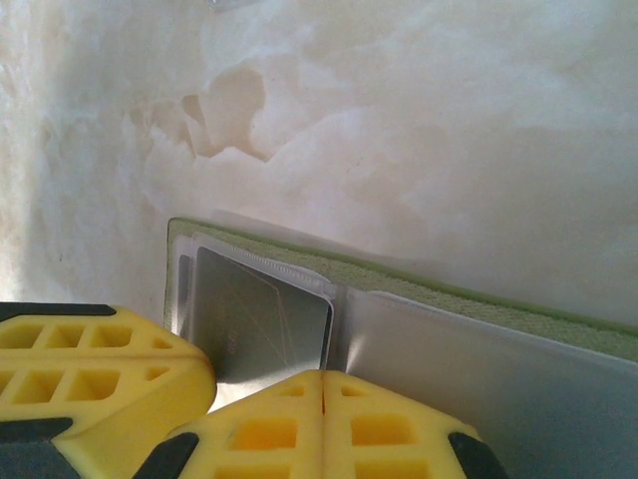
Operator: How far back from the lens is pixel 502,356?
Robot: 0.079 metres
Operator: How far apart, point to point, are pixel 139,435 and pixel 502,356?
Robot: 0.087 metres
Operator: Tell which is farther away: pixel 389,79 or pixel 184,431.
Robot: pixel 389,79
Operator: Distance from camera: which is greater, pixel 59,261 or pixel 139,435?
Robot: pixel 59,261
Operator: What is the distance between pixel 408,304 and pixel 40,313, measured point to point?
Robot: 0.109 metres
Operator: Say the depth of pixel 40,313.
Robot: 0.118 metres
